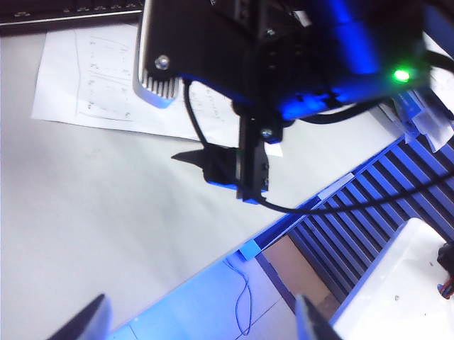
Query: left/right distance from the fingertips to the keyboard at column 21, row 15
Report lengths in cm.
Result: The left-right offset of the keyboard at column 21, row 15 with respect to the end effector is 21.9 centimeters to the left.
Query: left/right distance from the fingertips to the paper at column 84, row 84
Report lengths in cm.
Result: The left-right offset of the paper at column 84, row 84 with respect to the end effector is 15.5 centimeters to the left.
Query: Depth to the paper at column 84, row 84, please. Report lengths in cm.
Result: The depth of the paper at column 84, row 84 is 35.1 centimeters.
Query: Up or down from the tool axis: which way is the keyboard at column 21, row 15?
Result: In the gripper frame, the vertical direction toward the keyboard at column 21, row 15 is up.
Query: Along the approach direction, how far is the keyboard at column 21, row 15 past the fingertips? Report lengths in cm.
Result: The keyboard at column 21, row 15 lies ahead of the gripper tips, along the gripper axis, by 31.3 centimeters.
